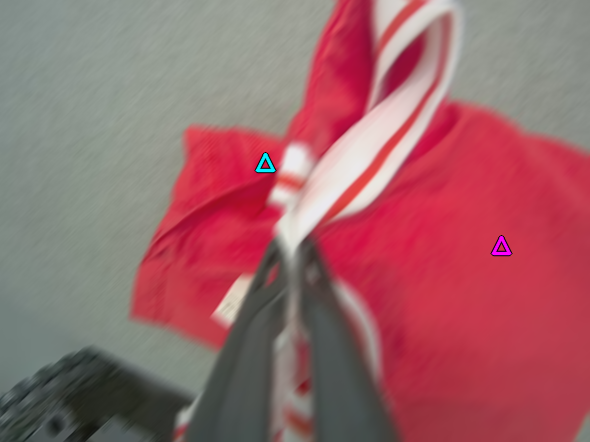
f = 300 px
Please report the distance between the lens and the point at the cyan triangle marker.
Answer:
17.0 cm
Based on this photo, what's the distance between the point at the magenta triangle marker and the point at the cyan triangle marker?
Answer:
13.4 cm
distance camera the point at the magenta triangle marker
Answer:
16.5 cm
